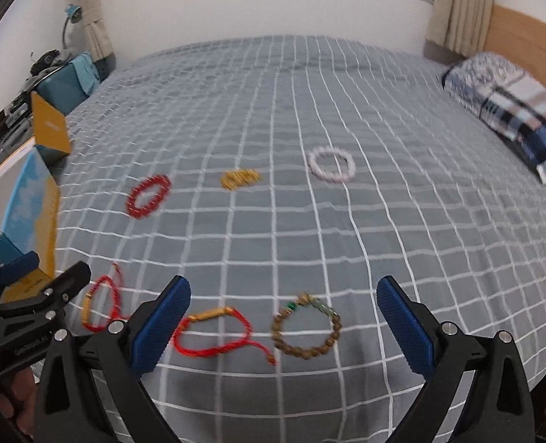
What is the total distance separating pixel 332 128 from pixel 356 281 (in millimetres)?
302

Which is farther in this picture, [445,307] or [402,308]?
[445,307]

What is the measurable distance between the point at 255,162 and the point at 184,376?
282 millimetres

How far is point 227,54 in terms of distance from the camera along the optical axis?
0.767 metres

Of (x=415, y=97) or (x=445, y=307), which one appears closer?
(x=445, y=307)

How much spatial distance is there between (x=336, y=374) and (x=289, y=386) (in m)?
0.039

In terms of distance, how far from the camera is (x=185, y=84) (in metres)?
0.637

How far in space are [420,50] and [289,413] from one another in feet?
4.765

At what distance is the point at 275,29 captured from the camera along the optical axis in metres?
0.816

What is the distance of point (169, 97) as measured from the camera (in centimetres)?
57.6

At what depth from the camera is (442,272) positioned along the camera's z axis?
206 millimetres

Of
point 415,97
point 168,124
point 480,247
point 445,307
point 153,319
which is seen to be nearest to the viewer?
point 153,319

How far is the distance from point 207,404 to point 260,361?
0.061 meters

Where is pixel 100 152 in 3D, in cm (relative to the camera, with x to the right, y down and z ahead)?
(-38.5, -14.7, 39.1)

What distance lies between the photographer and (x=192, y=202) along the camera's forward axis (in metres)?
0.283

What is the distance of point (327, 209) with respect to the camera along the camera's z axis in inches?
10.55

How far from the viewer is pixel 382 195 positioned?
28.1 cm

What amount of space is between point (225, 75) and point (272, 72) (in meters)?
0.159

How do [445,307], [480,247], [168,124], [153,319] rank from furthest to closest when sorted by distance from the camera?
1. [168,124]
2. [480,247]
3. [445,307]
4. [153,319]

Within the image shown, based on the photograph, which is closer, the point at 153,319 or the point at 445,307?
the point at 153,319

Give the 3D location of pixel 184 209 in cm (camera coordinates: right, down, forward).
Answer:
(-11.1, -1.5, 27.6)

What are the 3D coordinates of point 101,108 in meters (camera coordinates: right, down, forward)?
(-0.655, -0.416, 0.615)

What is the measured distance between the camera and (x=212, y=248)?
24.1cm
